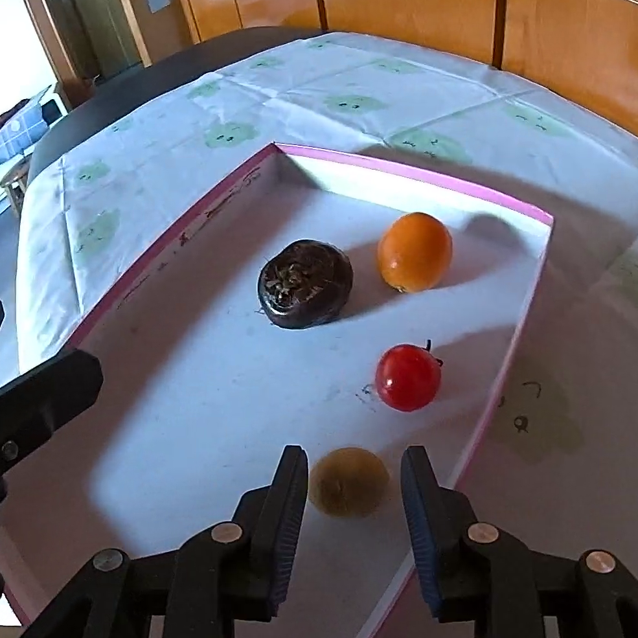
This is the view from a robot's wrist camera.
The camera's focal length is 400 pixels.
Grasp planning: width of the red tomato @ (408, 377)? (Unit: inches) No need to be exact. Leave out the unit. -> 1
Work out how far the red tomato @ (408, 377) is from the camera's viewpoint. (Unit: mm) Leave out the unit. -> 148
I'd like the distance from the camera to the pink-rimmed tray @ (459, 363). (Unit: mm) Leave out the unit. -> 171
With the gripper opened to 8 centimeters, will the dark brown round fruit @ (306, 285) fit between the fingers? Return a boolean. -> True
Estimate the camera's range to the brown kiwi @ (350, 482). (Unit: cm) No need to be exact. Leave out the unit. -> 13
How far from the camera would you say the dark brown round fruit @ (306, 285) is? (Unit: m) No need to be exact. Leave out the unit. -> 0.17
